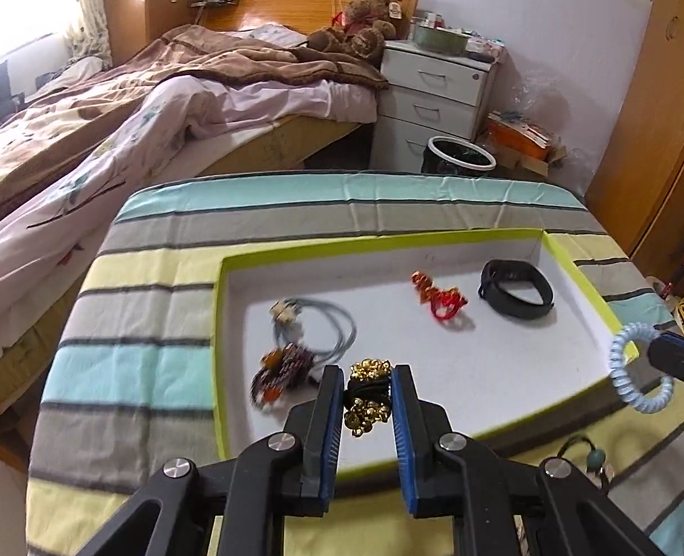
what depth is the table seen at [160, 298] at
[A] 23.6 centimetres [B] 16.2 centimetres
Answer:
A
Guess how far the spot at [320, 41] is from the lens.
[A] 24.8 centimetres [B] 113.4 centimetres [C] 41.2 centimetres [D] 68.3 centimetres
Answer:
B
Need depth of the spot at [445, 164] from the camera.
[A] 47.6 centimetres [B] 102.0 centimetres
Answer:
B
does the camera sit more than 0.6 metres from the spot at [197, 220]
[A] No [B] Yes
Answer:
A
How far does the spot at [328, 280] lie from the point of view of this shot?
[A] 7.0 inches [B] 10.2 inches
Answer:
B
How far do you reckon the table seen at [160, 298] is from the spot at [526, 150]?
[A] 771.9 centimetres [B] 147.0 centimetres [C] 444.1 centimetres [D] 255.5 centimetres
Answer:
B
